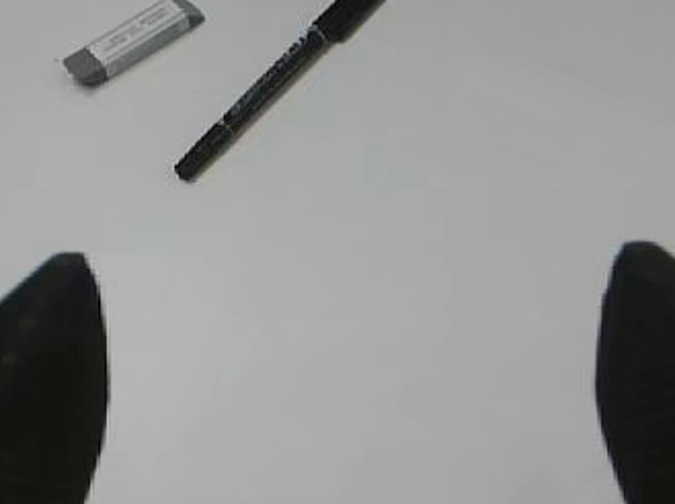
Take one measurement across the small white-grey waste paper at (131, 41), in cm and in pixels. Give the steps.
Actual span: about 6.1 cm
Edges: (74, 77), (191, 5)
Apparent span = sqrt((191 - 74)^2 + (77 - 5)^2) = 137 px
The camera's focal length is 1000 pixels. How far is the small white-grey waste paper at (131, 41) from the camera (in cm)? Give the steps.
Distance = focal length * actual span / apparent span = 1000 * 6.1 / 137 = 44.5 cm
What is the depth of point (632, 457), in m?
0.110
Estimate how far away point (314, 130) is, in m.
0.424
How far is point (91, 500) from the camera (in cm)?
34.0
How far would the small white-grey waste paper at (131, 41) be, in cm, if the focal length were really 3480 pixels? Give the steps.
Distance = focal length * actual span / apparent span = 3480 * 6.1 / 137 = 154.9 cm
